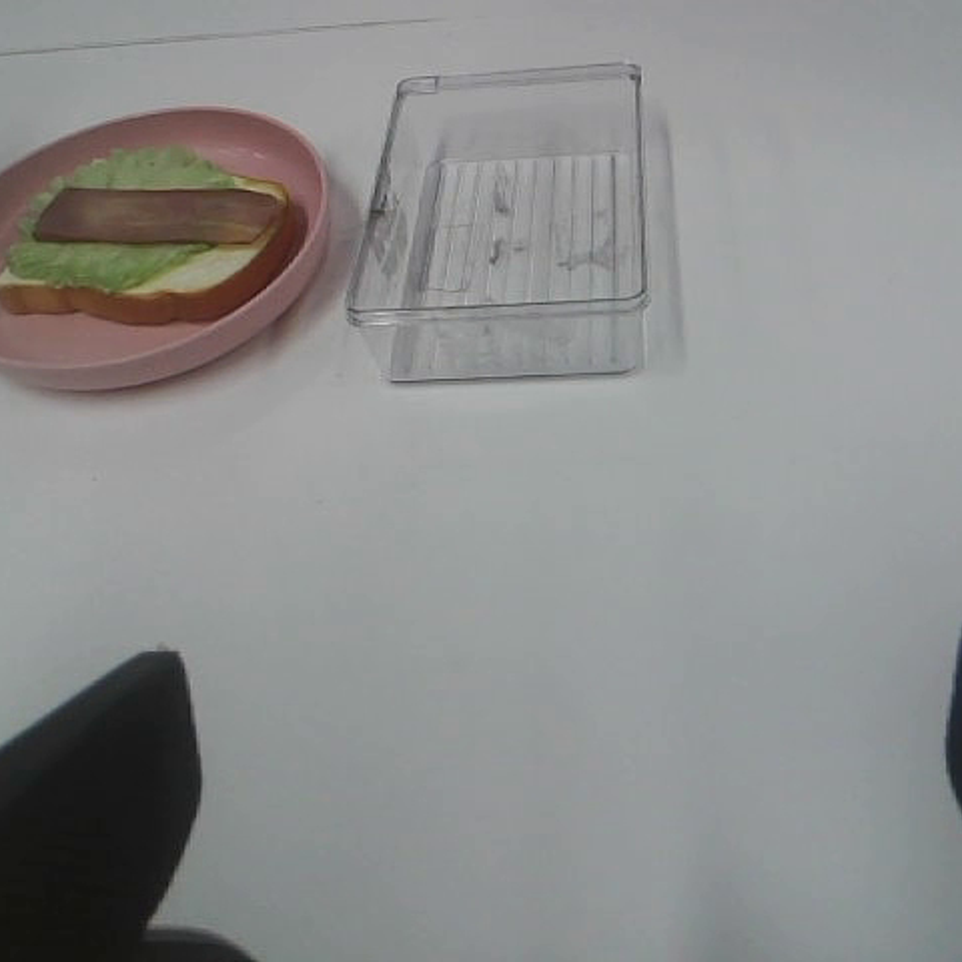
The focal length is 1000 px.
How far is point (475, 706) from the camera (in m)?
0.36
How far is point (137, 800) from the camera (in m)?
0.10
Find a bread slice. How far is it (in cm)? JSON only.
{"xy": [219, 279], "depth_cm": 48.7}
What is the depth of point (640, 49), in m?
0.63
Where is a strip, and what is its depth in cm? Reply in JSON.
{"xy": [237, 215], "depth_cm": 50.9}
